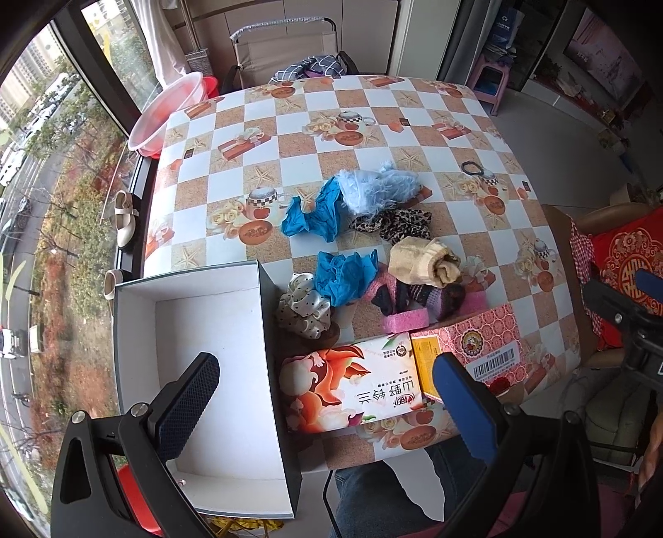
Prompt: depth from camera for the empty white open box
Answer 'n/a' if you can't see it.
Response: Approximately 32.5 centimetres.

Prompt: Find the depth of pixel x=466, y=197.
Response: 38.9 centimetres.

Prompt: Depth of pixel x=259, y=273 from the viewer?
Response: Pixel x=259, y=273 sits about 25.4 centimetres away.

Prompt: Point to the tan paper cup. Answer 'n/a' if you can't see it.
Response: n/a

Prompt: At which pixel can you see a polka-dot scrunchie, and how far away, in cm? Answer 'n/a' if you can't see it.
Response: x=305, y=308, 28.8 centimetres

